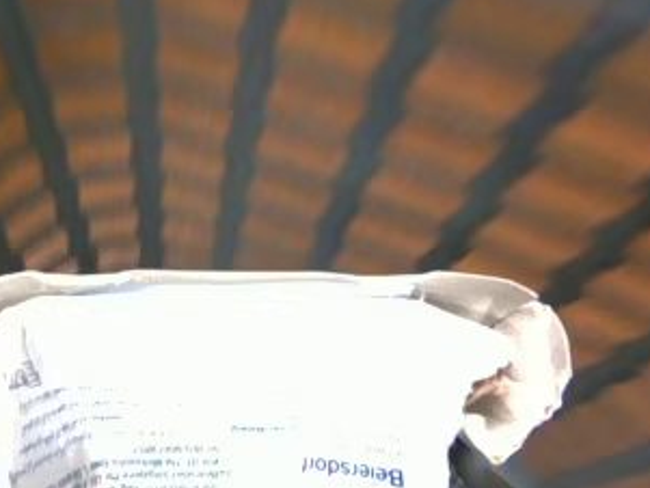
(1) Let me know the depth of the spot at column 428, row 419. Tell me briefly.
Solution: Measured from the camera, the spot at column 428, row 419 is 8.3 cm away.
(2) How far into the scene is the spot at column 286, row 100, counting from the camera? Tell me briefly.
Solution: In camera coordinates, the spot at column 286, row 100 has a depth of 18.7 cm.
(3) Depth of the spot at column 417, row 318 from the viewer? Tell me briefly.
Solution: Along the camera's viewing axis, the spot at column 417, row 318 is 8.7 cm out.
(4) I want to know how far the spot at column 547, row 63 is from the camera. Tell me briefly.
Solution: Along the camera's viewing axis, the spot at column 547, row 63 is 15.4 cm out.
